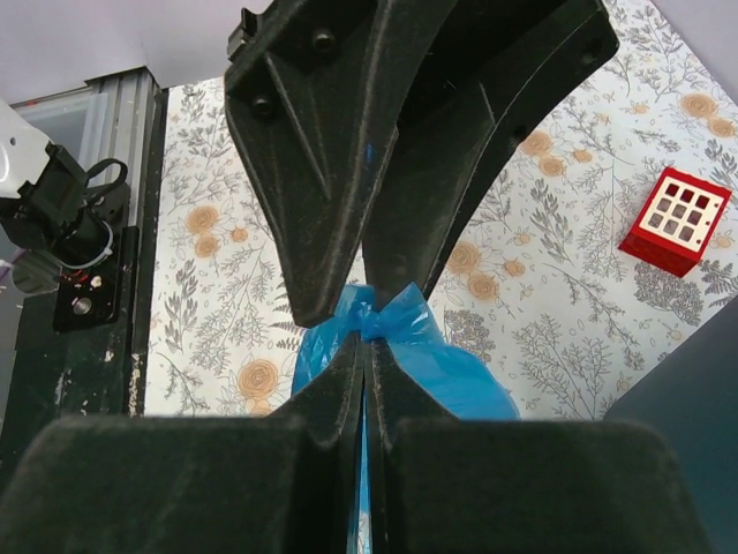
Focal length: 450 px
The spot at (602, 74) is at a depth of 57.9 cm.
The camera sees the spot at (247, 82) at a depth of 13.8 cm.
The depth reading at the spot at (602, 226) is 47.4 cm.
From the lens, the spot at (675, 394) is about 23.9 cm away.
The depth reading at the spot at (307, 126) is 13.0 cm.
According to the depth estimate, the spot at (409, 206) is 15.6 cm from the camera.
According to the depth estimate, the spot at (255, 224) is 52.5 cm from the camera.
